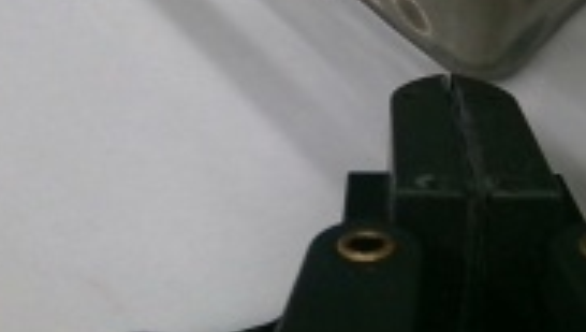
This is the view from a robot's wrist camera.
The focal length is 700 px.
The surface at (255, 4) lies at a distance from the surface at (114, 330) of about seven centimetres.
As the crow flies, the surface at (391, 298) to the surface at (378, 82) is eight centimetres.
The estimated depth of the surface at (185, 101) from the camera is fourteen centimetres.
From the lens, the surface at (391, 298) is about six centimetres away.
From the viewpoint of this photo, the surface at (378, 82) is thirteen centimetres away.
